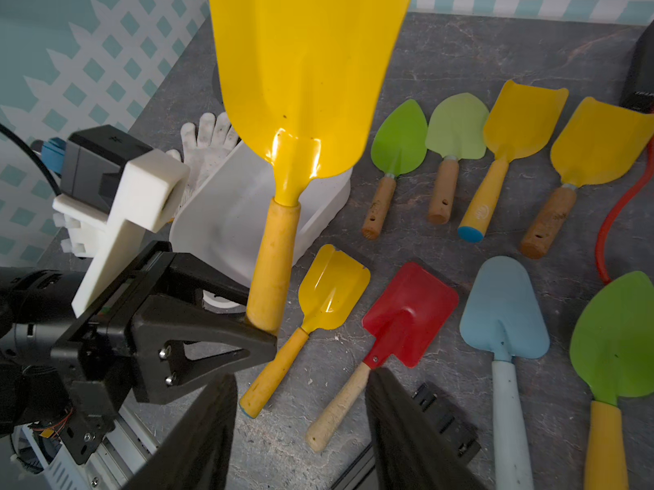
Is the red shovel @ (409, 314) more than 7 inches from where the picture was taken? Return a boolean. True
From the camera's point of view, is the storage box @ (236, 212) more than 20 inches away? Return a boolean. False
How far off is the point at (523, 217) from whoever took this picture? Roughly 13.2 inches
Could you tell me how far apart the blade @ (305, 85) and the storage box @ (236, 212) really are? Roughly 12.7 inches
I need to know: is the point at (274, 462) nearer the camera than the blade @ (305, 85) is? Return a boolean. False
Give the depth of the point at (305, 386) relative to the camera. Roughly 12.6 inches
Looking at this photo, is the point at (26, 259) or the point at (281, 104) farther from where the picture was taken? The point at (26, 259)
